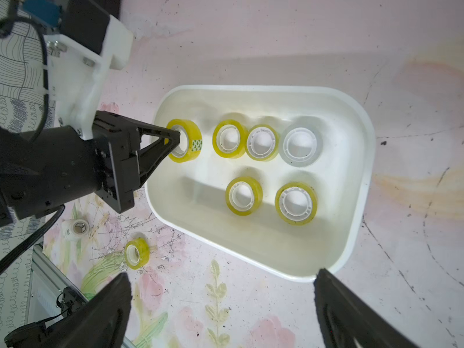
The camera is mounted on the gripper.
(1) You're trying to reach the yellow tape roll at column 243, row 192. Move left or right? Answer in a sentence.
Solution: For alignment with the yellow tape roll at column 243, row 192, the direction of travel is right.
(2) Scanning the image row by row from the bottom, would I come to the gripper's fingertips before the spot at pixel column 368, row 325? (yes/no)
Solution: No.
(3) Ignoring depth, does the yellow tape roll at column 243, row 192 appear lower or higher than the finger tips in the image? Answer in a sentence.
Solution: The yellow tape roll at column 243, row 192 is higher in the image.
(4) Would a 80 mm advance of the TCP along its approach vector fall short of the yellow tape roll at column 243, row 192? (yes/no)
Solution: yes
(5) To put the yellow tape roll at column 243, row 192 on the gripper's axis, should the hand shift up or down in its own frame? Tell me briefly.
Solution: Move down.
